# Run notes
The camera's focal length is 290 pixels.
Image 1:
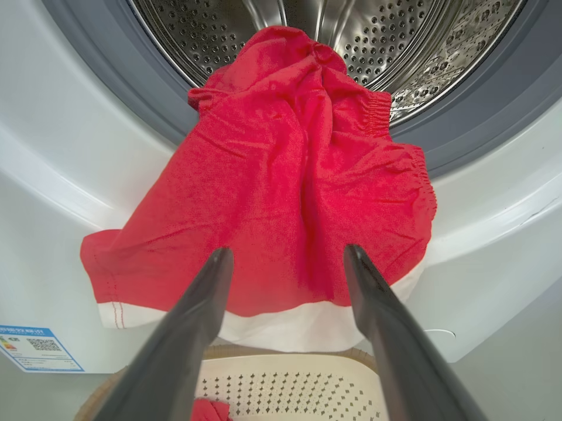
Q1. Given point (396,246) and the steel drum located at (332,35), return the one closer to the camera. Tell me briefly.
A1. Closer: point (396,246)

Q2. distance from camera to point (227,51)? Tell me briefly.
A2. Close to 16.7 in.

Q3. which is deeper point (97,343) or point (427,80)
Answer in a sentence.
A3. Point (427,80) is the farther one.

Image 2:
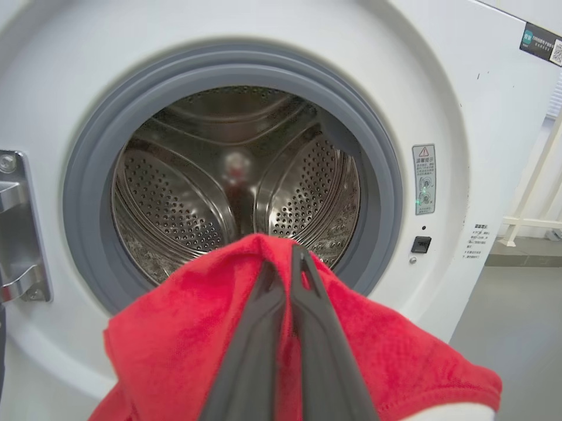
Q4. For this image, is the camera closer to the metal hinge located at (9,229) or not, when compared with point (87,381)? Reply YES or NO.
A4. YES.

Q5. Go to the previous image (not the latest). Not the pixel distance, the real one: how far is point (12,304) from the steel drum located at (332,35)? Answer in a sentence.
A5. The distance is about 18.6 in.

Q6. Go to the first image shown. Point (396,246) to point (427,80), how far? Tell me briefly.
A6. Around 14.1 in, point to point.

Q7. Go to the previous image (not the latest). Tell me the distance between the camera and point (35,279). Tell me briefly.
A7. Around 8.8 in.

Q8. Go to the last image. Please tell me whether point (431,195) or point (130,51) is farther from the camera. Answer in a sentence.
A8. It would be point (431,195).

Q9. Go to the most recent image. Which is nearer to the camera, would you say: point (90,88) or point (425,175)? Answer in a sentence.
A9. The nearer one is point (90,88).

